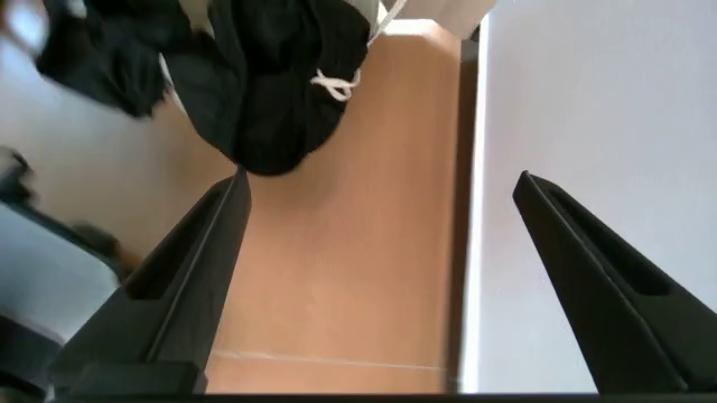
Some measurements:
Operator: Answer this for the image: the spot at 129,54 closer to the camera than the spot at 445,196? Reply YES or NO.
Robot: YES
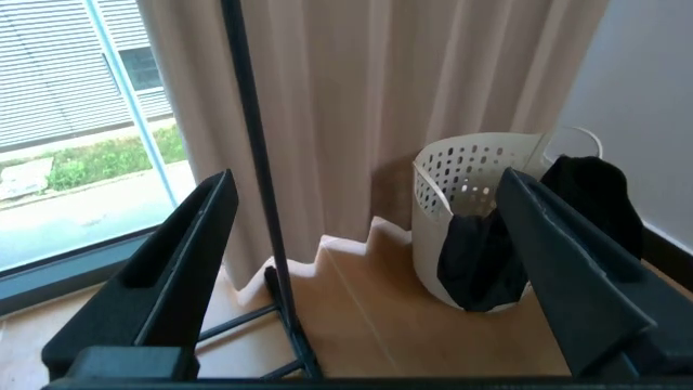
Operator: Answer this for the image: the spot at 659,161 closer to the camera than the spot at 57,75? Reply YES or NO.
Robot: NO
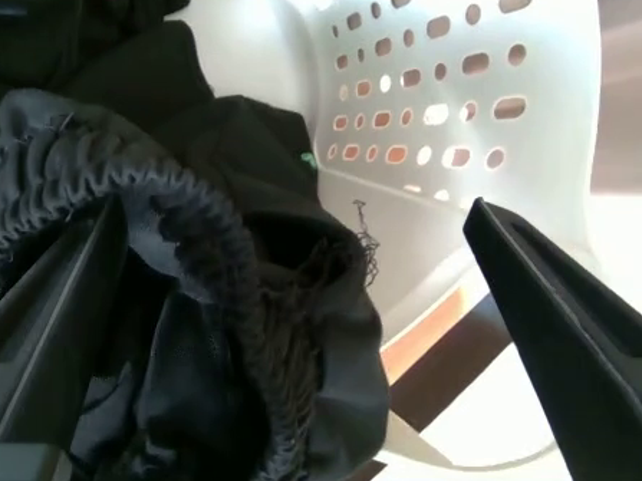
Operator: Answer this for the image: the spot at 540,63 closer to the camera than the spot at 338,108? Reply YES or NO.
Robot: YES
